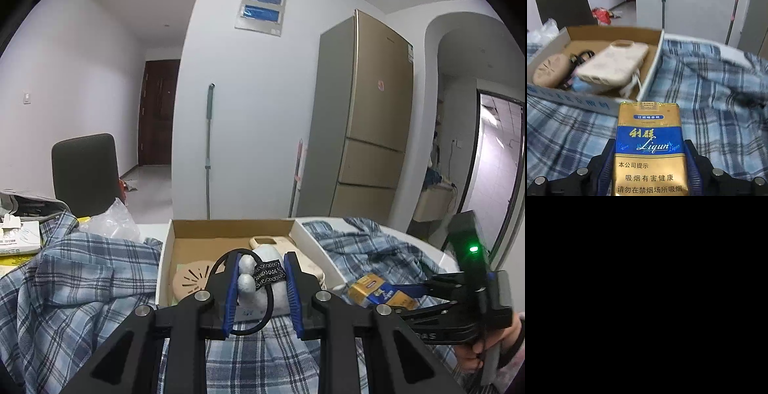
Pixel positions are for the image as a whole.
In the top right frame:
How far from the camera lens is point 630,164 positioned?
0.097m

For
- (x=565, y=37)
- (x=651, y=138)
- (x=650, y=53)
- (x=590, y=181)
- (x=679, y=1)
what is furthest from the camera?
(x=679, y=1)

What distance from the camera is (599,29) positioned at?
0.966 ft

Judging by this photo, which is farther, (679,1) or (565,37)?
(679,1)

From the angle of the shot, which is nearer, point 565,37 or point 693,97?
point 693,97

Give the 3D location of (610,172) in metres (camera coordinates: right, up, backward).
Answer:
(-0.025, -0.051, -0.091)

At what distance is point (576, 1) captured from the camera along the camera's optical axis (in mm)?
781

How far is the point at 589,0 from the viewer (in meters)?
2.157

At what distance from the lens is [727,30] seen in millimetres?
1072

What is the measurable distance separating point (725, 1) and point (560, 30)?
1275 millimetres

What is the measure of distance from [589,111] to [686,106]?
0.448 ft

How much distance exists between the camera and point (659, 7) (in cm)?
110.9

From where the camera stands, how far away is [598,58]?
8.57 inches

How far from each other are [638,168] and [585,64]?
163mm

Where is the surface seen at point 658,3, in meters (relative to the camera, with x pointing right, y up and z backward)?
(0.096, 0.790, -1.084)

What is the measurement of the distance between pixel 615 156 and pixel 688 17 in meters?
1.290

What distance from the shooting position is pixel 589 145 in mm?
164
